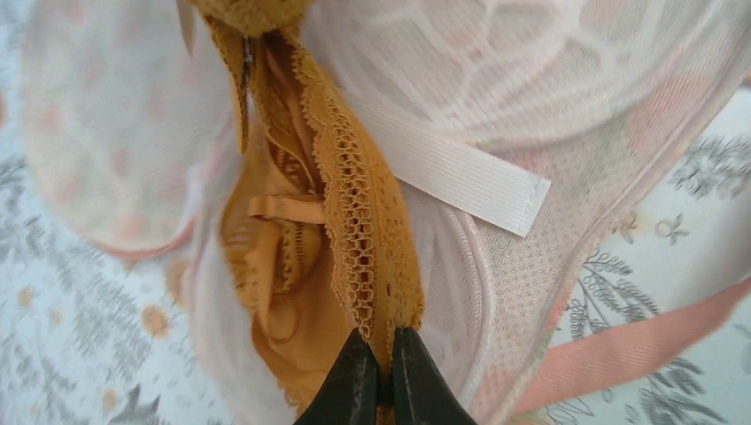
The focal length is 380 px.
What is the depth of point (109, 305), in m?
0.267
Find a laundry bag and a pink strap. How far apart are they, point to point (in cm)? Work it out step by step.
Laundry bag: pixel (128, 126), depth ≈ 24.9 cm
Pink strap: pixel (608, 359), depth ≈ 15.1 cm
Offset in the image plane ≈ 28.0 cm
Depth offset = 24.9 − 15.1 = 9.8 cm
Distance = √(offset in the image plane² + depth offset²) = √(28.0² + 9.8²) = 29.7 cm
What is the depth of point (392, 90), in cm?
18.1
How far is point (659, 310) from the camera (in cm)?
14.7
